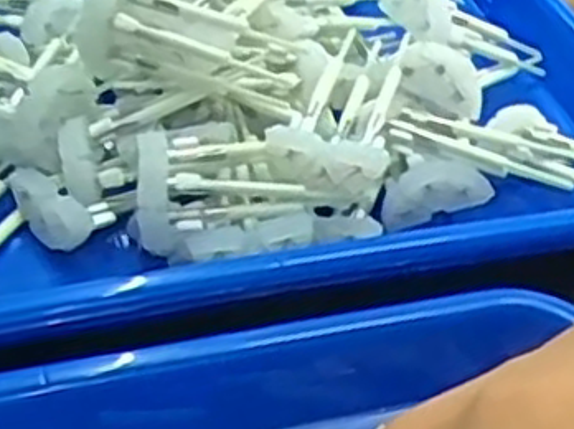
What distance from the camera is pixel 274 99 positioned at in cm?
36.6

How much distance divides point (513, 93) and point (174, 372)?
0.22 meters

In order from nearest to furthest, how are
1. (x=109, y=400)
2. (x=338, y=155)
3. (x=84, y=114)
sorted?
1. (x=109, y=400)
2. (x=338, y=155)
3. (x=84, y=114)

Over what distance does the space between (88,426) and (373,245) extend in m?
0.10

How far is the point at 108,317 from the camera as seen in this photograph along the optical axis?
31.3 centimetres

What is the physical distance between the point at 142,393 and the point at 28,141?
0.11 meters

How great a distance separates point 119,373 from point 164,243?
0.06 meters

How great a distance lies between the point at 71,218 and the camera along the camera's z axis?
0.34 m

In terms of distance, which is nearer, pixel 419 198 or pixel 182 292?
pixel 182 292

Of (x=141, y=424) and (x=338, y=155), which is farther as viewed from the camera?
(x=338, y=155)

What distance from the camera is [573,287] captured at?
1.162 ft

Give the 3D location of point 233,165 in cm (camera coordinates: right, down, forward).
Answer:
(-1.8, -1.6, 34.6)

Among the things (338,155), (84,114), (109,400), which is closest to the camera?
(109,400)

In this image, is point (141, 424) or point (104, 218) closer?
point (141, 424)

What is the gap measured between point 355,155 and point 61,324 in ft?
0.34

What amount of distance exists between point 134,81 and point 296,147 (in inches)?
2.65

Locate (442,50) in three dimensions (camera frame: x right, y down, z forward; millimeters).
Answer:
(57, -60, 380)

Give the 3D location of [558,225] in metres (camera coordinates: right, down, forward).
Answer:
(0.089, 0.004, 0.344)

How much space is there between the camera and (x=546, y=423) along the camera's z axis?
0.15 metres

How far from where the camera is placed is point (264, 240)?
33.0 cm

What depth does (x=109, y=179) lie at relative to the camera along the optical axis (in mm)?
353

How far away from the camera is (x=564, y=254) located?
1.147 feet

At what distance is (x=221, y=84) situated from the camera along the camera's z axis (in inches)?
13.91
